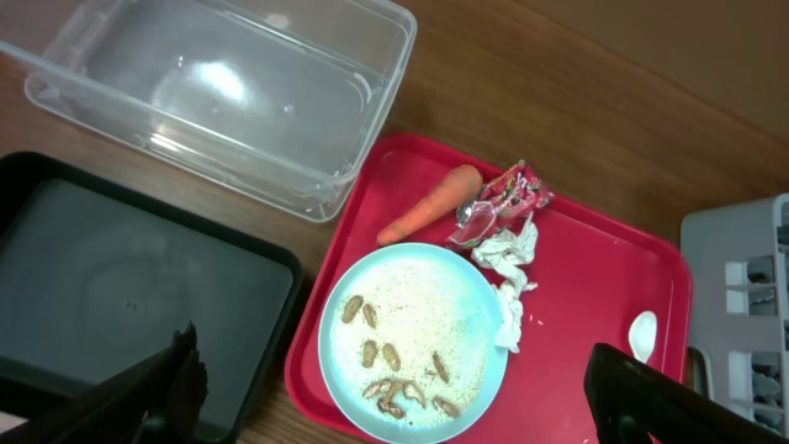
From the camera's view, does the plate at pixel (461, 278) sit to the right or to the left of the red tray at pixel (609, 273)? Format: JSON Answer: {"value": "left"}
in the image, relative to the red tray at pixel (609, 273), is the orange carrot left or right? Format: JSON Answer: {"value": "left"}
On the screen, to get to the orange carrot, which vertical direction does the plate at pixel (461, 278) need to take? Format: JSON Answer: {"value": "up"}
